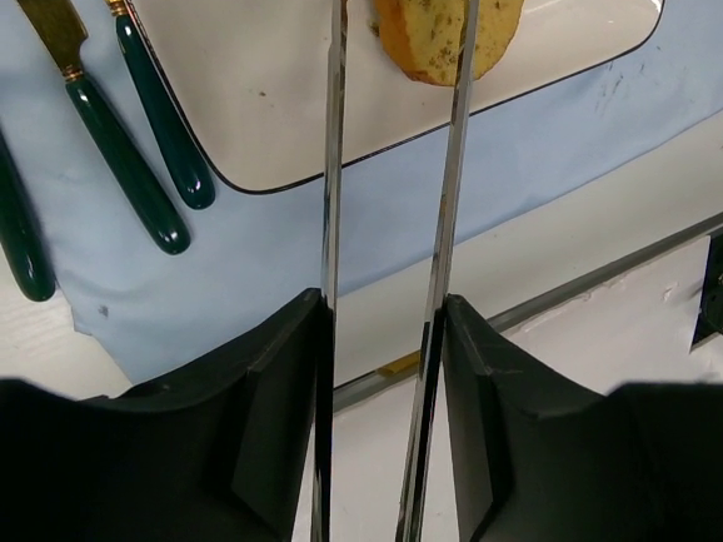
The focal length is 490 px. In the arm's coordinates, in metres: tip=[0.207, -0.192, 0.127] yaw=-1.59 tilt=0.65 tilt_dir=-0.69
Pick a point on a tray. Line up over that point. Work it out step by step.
Tray: at (232, 13)
Where the gripper would land: (292, 202)
Gap right in the image ≈ -0.021 m
Gap up in the image ≈ 0.084 m
Image right, in the arm's axes = (cos(yaw), sin(yaw)) = (cos(-1.59), sin(-1.59)) = (-0.019, -1.000)
Image up, in the arm's axes = (-sin(yaw), cos(yaw)) = (1.000, -0.019)
Move = gap right × image right + gap up × image up = -0.021 × (-0.019, -1.000) + 0.084 × (1.000, -0.019) = (0.084, 0.019) m
Goal = tip + move = (0.207, -0.192) + (0.084, 0.019) = (0.291, -0.173) m
Length of the move = √(0.084² + 0.019²) = 0.086 m
Lined up to begin with (within 0.02 m)? 0.086 ≥ 0.02, so no
